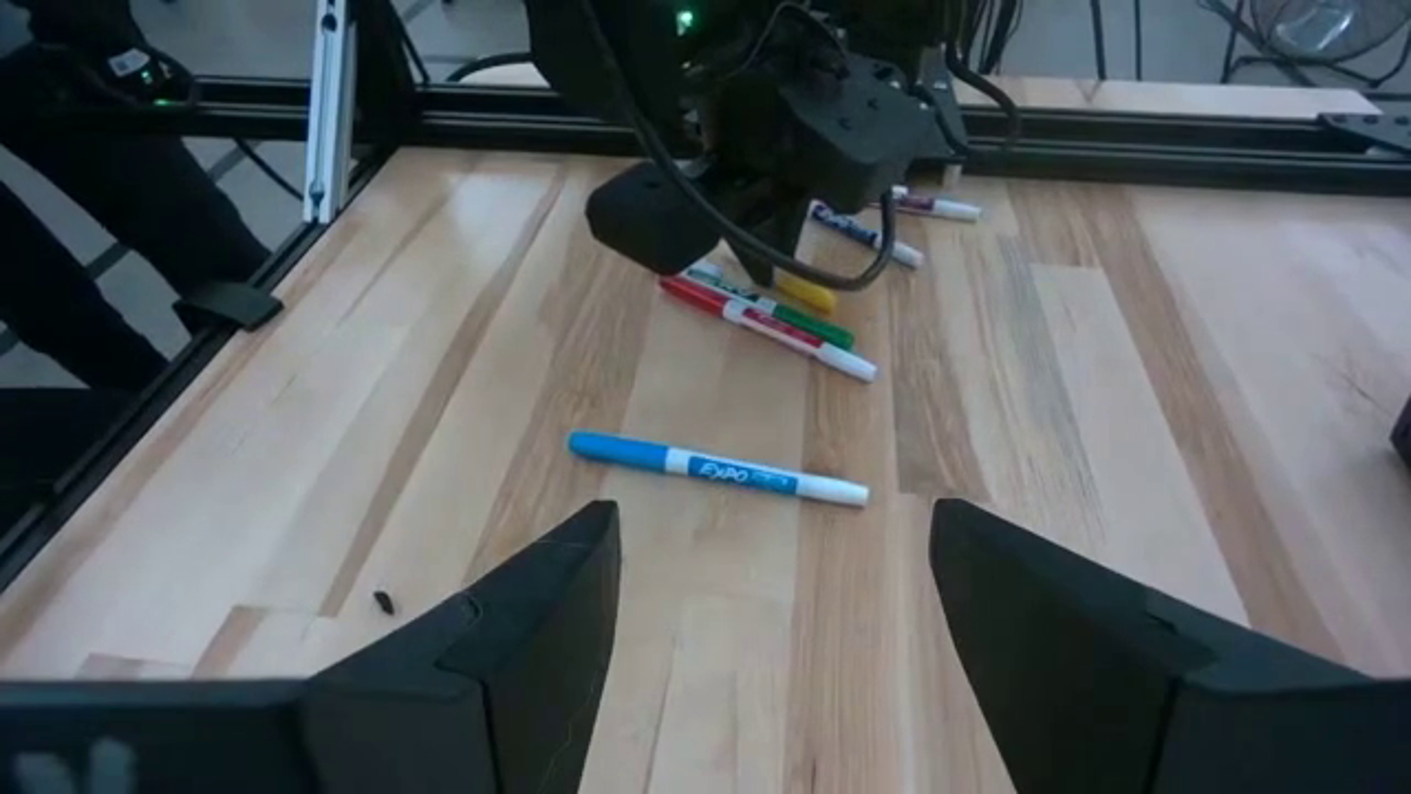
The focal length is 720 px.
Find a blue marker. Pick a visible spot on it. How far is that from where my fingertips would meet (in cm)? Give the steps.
Where the fingertips would meet: at (777, 522), depth ≈ 10.9 cm
Blue marker: at (649, 455), depth ≈ 32.2 cm
Ahead = object depth - fingertip depth = 32.2 - 10.9 = 21.3 cm
Right of the fingertips ≈ -3.7 cm
Down from the fingertips ≈ 0.6 cm
Total distance = √(ahead² + right² + down²) = √(21.3² + (-3.7)² + 0.6²) = 21.6 cm
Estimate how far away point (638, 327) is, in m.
0.40
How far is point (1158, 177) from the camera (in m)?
0.49
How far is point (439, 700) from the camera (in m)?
0.05
